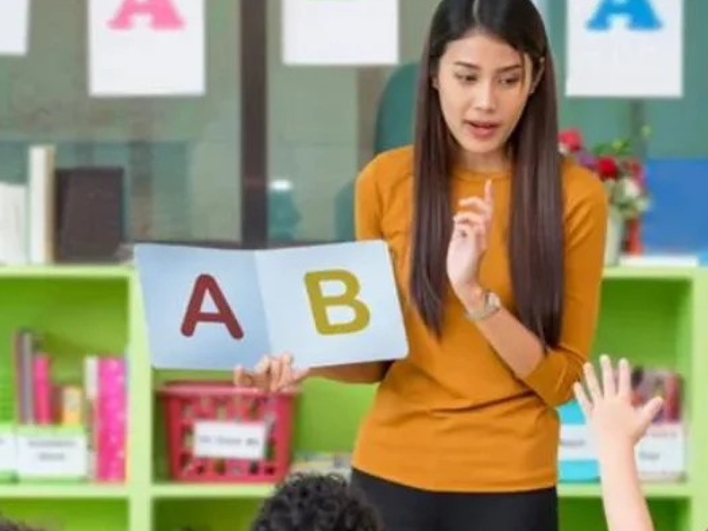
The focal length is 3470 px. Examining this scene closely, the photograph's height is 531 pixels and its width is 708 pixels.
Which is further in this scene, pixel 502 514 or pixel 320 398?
pixel 320 398

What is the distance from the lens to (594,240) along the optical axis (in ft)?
16.3

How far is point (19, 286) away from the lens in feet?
24.5

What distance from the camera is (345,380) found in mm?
5051

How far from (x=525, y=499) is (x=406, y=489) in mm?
169

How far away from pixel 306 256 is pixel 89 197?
2386mm

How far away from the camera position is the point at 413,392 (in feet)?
16.2

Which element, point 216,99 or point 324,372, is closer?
point 324,372

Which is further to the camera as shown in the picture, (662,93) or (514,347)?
(662,93)

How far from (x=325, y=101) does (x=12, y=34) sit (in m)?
0.70

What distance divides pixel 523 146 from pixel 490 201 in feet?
0.43

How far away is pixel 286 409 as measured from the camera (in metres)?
7.25

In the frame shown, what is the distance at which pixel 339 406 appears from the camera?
753 centimetres

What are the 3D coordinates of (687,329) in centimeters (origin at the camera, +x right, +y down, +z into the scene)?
(70, 13, 725)

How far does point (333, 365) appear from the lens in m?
4.94

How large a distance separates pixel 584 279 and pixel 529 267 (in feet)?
0.42

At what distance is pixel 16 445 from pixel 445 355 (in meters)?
2.39

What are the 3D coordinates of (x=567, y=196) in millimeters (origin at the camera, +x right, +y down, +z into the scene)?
(303, -99, 4935)

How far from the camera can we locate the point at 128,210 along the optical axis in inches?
295

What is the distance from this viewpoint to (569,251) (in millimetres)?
4934

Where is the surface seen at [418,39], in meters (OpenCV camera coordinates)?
(0.14, -0.49, 7.53)
